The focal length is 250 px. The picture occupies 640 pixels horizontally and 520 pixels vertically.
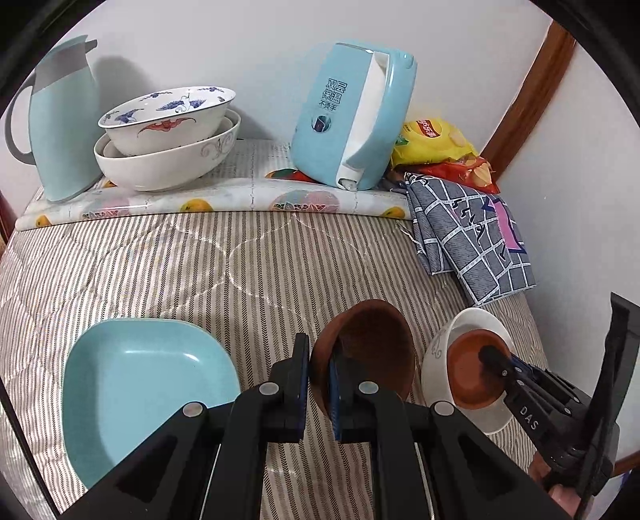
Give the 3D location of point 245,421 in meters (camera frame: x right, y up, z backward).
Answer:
(-0.021, -0.042, -0.061)

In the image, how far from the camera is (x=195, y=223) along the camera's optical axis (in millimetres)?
241

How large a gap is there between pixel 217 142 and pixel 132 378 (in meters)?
0.233

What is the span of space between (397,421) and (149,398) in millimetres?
172

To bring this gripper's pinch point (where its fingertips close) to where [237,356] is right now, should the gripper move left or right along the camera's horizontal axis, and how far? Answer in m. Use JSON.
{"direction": "left", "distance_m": 0.063}

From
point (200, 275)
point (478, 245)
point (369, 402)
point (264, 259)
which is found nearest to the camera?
point (369, 402)

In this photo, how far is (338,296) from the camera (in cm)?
24.1

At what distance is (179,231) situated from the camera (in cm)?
23.1

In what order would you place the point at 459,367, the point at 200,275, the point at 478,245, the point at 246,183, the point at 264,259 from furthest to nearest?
the point at 478,245 > the point at 246,183 > the point at 264,259 > the point at 200,275 > the point at 459,367

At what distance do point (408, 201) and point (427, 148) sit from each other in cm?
12.8

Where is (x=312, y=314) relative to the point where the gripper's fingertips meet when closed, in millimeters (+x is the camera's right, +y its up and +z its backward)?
(-3, 2, -93)

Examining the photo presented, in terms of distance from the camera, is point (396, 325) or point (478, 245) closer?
point (396, 325)

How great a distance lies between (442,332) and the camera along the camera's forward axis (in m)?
0.188

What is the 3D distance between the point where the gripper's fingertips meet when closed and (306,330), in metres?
0.083

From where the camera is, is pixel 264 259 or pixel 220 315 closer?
pixel 220 315

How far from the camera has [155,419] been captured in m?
0.130

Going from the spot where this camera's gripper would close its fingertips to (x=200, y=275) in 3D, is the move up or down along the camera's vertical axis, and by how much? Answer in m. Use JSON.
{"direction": "up", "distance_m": 0.037}

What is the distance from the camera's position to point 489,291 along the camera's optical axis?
0.765ft

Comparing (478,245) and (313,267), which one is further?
(478,245)

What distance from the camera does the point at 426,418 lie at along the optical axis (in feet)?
0.217

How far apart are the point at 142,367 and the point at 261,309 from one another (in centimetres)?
11.5

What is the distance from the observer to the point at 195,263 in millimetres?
217

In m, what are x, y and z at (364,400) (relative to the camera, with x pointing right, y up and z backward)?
(0.016, -0.040, -0.073)

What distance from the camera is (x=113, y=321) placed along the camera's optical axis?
5.19 inches

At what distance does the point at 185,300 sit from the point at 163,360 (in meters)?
0.062

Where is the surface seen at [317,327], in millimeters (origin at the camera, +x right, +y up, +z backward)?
(1, -44, -217)

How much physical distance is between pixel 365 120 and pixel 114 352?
323 millimetres
